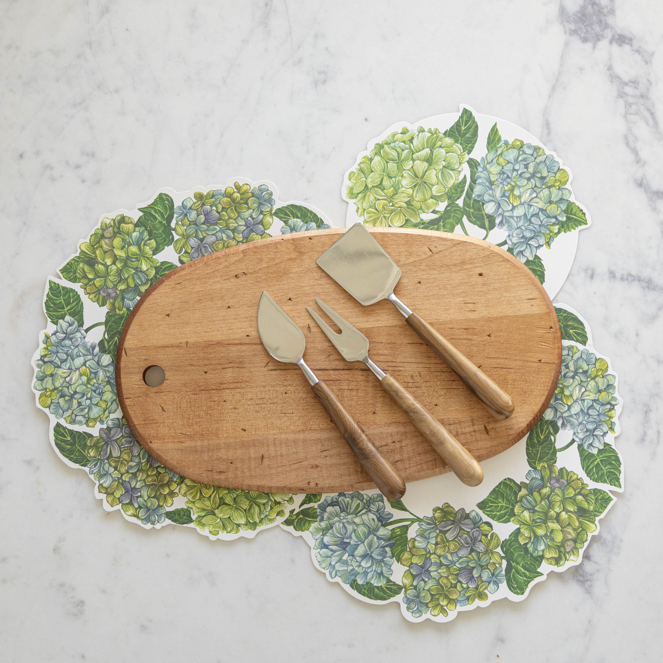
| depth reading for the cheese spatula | 27.7 inches |
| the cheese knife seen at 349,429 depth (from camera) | 26.7 inches |
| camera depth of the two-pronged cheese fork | 26.7 inches |
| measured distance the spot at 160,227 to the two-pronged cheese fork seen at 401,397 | 12.2 inches |
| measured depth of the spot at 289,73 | 31.0 inches |
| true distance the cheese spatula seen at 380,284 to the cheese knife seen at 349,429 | 5.6 inches |
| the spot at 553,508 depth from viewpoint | 28.6 inches |
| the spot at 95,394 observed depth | 29.4 inches |
